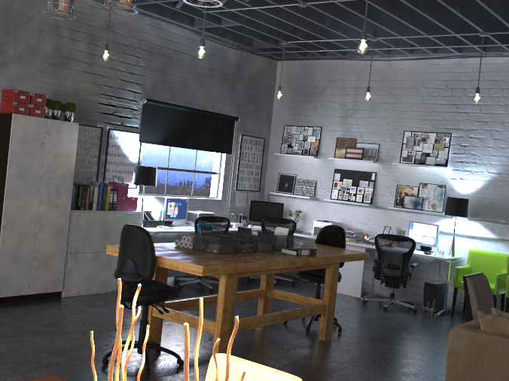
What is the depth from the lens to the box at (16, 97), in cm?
726.1
